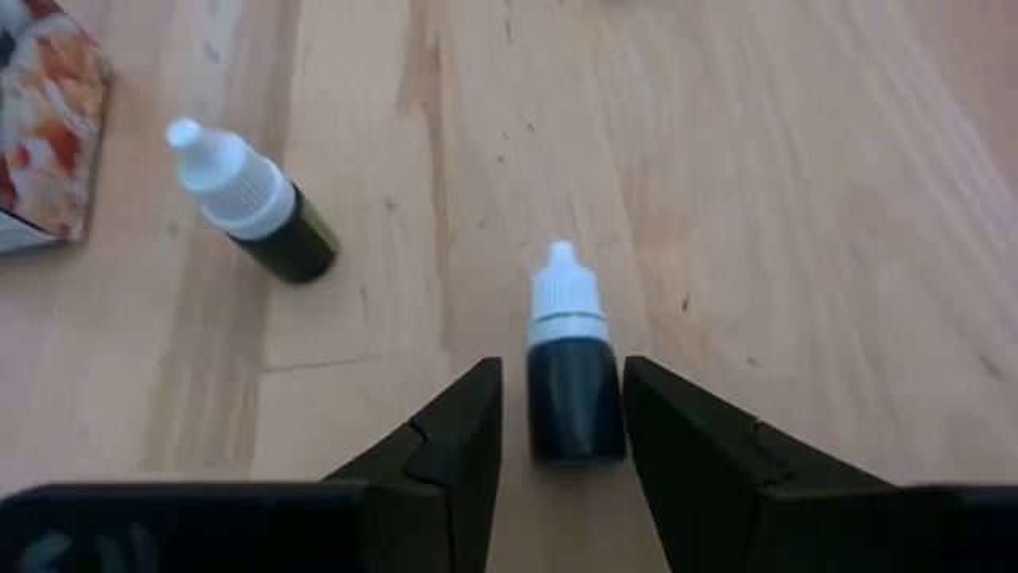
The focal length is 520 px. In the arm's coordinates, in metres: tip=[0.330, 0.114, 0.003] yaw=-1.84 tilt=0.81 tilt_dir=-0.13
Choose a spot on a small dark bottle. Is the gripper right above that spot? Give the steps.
Small dark bottle: pixel (256, 206)
Where the gripper would land: (561, 378)
Gap right in the picture ≈ -0.060 m
Gap up in the picture ≈ 0.031 m
Picture right, in the arm's axes = (cos(yaw), sin(yaw)) = (cos(-1.84), sin(-1.84)) = (-0.266, -0.964)
Picture up, in the arm's axes = (-sin(yaw), cos(yaw)) = (0.964, -0.266)
Move = gap right · picture right + gap up · picture up = -0.060 · (-0.266, -0.964) + 0.031 · (0.964, -0.266) = (0.046, 0.050) m
Goal = tip + move = (0.330, 0.114) + (0.046, 0.050) = (0.376, 0.164) m
Distance to move = √(0.046² + 0.050²) = 0.068 m
Lined up (within 0.02 m)? 0.068 ≥ 0.02, so no
